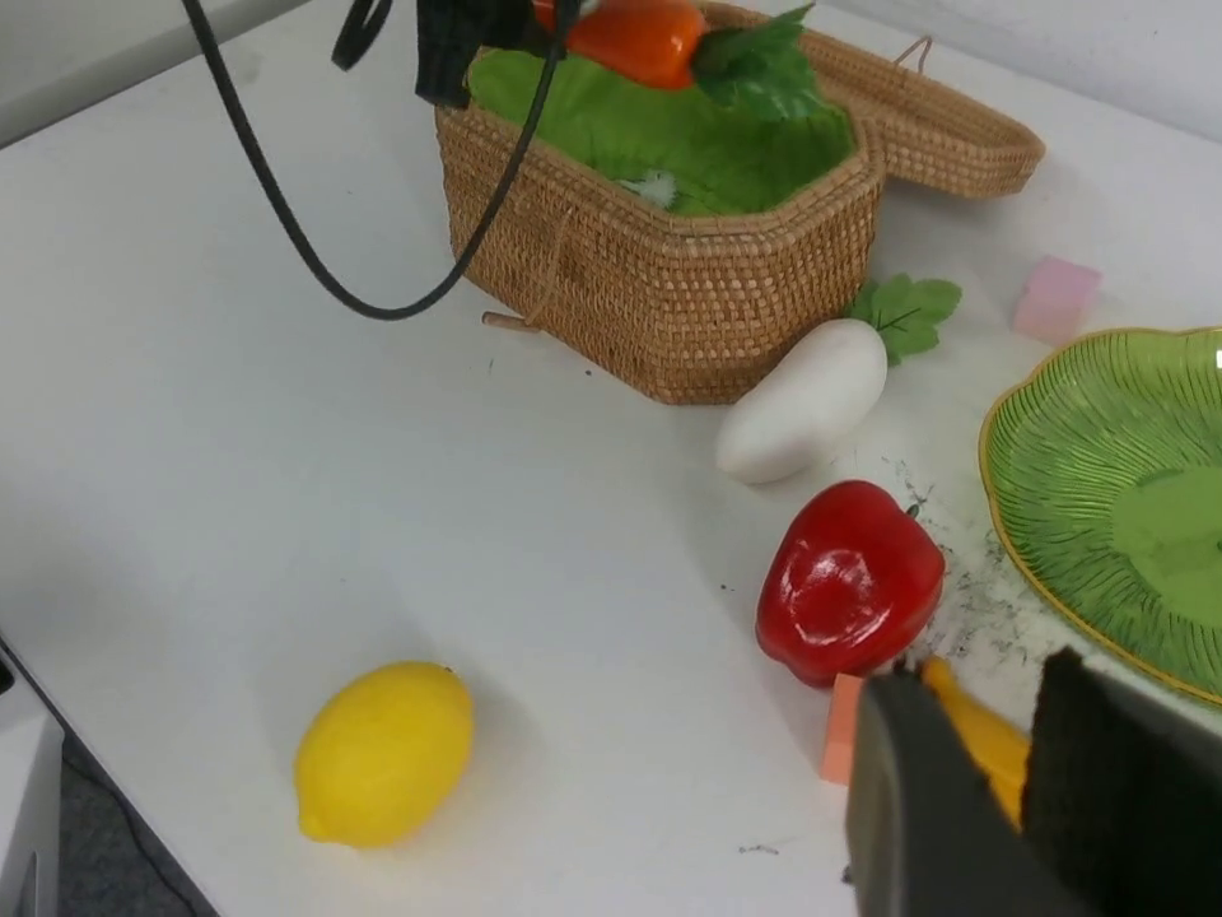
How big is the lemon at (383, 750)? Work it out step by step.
Real size ≈ 7.5 cm
Endpoints: (383, 666), (383, 846)
Size in the image = 846 − 666 = 180 px
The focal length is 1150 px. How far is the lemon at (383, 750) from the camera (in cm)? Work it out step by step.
Depth = focal length × real size / size in the image = 1150 × 7.5 / 180 = 47.9 cm
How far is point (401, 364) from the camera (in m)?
0.730
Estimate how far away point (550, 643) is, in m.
0.577
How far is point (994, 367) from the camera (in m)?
0.683
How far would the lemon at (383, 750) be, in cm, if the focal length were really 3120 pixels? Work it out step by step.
Depth = focal length × real size / size in the image = 3120 × 7.5 / 180 = 130.0 cm
